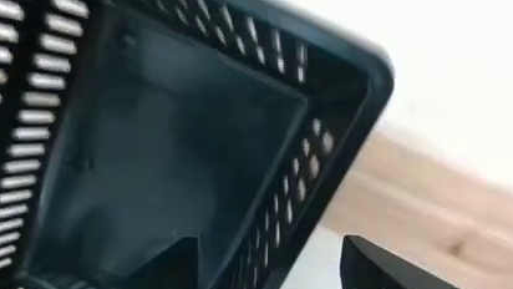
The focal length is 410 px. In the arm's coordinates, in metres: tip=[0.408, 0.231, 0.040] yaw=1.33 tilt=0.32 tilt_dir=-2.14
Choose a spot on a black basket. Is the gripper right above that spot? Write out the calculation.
Black basket: pixel (146, 113)
Where the gripper would land: (270, 253)
Gap right in the picture ≈ -0.062 m
Gap up in the picture ≈ 0.032 m
Picture right, in the arm's axes = (cos(yaw), sin(yaw)) = (cos(1.33), sin(1.33)) = (0.238, 0.971)
Picture up, in the arm's axes = (-sin(yaw), cos(yaw)) = (-0.971, 0.238)
Move = gap right × picture right + gap up × picture up = -0.062 × (0.238, 0.971) + 0.032 × (-0.971, 0.238) = (-0.046, -0.053) m
Target = tip + move = (0.408, 0.231) + (-0.046, -0.053) = (0.362, 0.178) m
Distance to move = √((-0.046)² + (-0.053)²) = 0.070 m
Lined up (within 0.02 m)? 0.070 ≥ 0.02, so no
